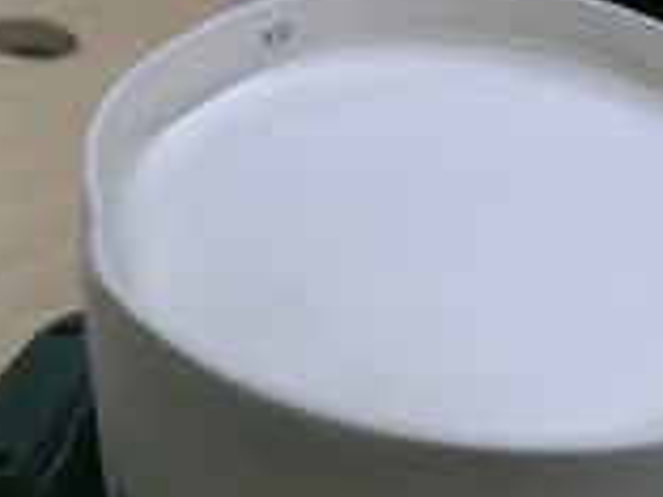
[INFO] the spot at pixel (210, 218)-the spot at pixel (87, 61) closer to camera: the spot at pixel (210, 218)
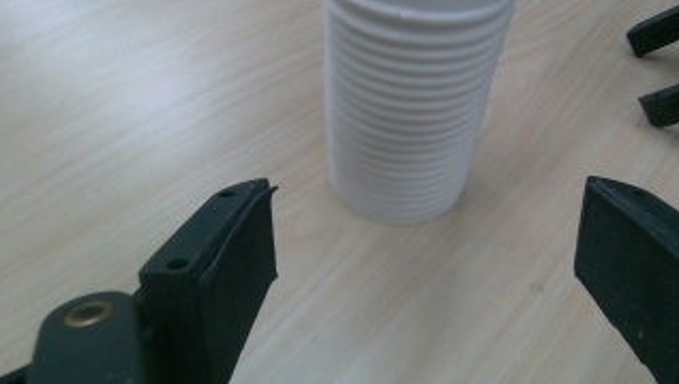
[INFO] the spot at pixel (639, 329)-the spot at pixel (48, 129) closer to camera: the spot at pixel (639, 329)
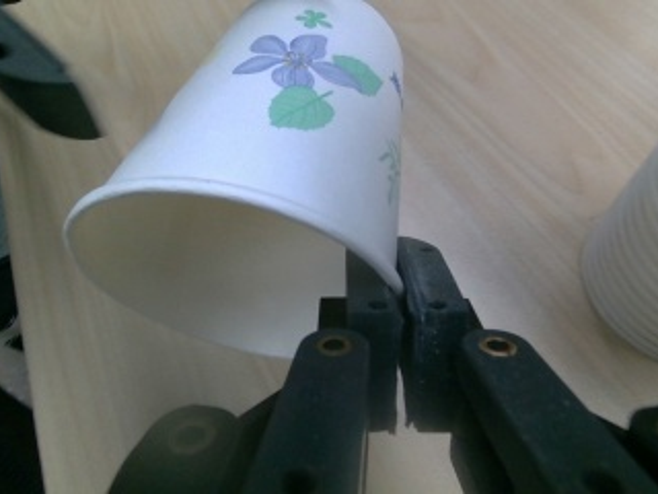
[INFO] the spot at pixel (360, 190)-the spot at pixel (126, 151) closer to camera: the spot at pixel (360, 190)
